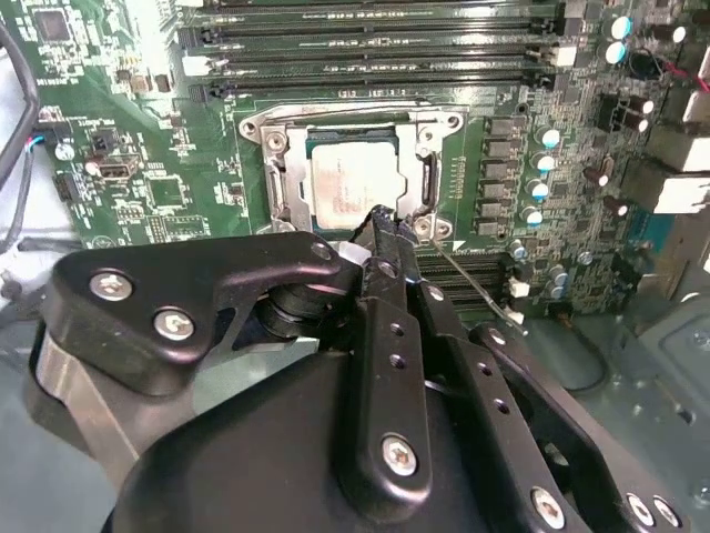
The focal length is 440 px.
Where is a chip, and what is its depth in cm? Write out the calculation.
Location: (50, 21)
Edges: (37, 25), (67, 25)
Apparent span = 67 - 37 = 30 px
True span ≈ 1.2 cm
Depth = focal length · true span / apparent span = 440 · 1.2 / 30 = 17.6 cm
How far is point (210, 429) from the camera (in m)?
0.06
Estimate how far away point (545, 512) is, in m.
0.06
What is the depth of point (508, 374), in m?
0.11
